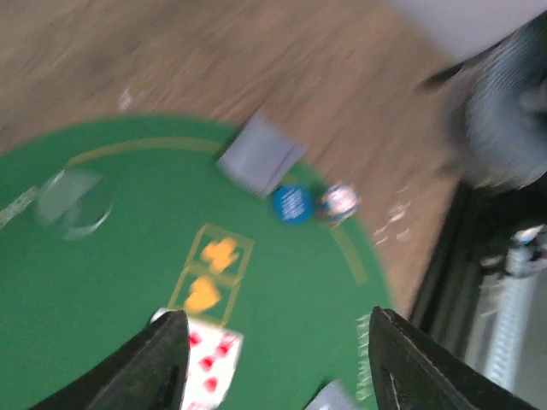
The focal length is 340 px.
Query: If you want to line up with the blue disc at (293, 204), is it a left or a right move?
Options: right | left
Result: right
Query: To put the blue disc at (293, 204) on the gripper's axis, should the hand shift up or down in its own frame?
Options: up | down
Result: down
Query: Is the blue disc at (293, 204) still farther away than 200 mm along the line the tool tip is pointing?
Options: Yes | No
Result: Yes
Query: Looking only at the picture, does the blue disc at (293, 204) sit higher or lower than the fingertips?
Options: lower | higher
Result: higher
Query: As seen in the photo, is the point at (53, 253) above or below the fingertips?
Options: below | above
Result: above
